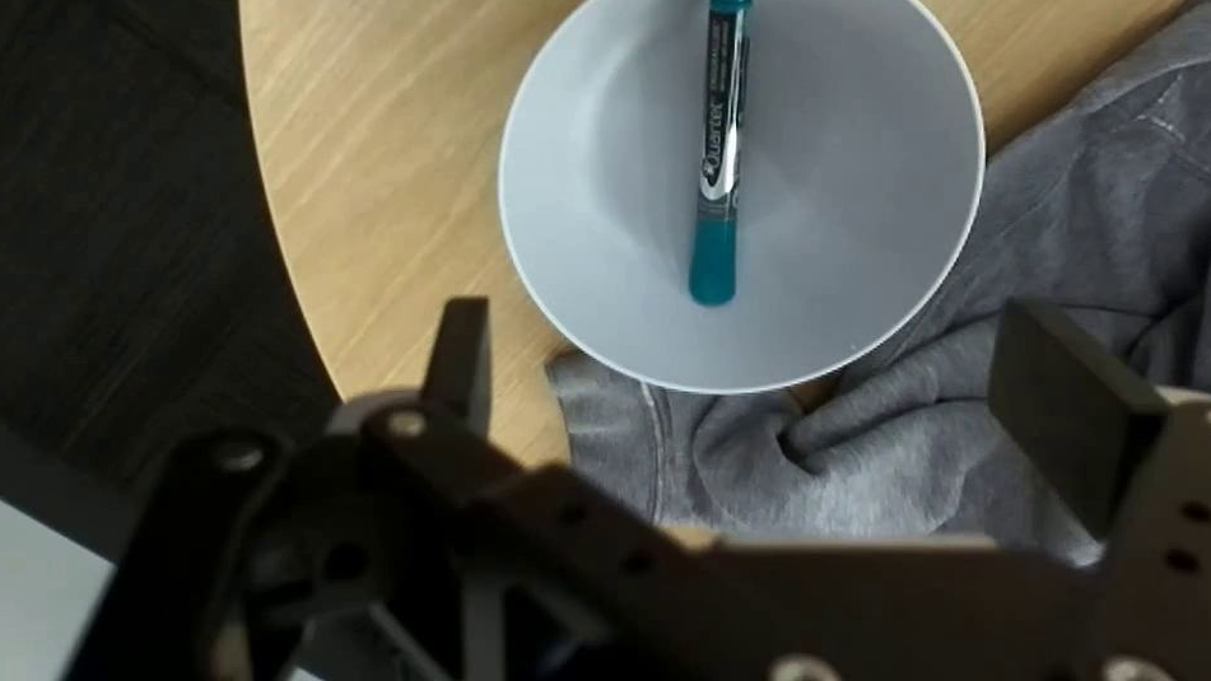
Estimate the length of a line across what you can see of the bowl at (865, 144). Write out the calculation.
True size ≈ 16.9 cm
Edge pixels: (499, 166), (982, 166)
Apparent size = 982 − 499 = 483 px
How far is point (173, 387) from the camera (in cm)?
128.2
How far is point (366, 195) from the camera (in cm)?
38.6
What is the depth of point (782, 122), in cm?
38.0
